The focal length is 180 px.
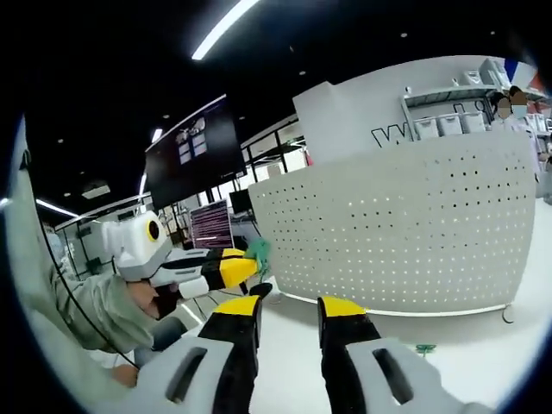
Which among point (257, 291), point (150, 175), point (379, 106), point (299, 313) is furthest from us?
point (379, 106)

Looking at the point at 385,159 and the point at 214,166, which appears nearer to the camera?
the point at 385,159

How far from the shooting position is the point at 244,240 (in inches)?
106.96

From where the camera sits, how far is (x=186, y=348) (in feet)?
0.151

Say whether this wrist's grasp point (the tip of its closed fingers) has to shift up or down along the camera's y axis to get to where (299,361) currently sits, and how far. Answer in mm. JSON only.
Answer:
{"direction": "down", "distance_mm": 255}

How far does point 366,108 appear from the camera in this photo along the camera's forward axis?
88.91 inches

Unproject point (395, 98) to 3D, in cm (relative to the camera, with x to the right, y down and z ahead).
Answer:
(157.3, -165.0, 192.7)

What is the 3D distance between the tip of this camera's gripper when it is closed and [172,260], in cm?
16.6

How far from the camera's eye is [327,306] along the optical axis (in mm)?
88

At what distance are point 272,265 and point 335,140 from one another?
253.9cm

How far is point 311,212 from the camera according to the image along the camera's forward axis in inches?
16.02

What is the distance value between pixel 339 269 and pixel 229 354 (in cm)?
38.8

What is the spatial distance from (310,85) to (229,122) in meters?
2.645

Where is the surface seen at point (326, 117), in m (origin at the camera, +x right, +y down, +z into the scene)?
(0.621, -1.492, 2.565)

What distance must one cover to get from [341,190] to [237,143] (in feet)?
1.444

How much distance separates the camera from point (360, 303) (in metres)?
0.384

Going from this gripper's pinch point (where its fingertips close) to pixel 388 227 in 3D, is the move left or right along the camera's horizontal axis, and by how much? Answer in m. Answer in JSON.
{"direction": "right", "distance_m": 0.178}

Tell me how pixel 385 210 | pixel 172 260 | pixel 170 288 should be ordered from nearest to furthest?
1. pixel 170 288
2. pixel 172 260
3. pixel 385 210

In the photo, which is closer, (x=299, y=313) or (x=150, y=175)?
(x=299, y=313)

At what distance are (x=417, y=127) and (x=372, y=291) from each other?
6.566 feet

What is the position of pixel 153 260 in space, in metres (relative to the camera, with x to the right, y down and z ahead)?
(-0.147, 0.052, 0.156)

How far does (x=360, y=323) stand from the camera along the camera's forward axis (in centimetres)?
7.1

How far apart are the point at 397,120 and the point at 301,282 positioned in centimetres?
266.5

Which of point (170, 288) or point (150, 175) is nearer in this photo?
point (170, 288)

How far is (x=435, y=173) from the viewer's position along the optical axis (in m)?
0.224

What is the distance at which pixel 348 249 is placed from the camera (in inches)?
14.68

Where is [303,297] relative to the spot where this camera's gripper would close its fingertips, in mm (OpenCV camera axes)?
(38, 208, 389)
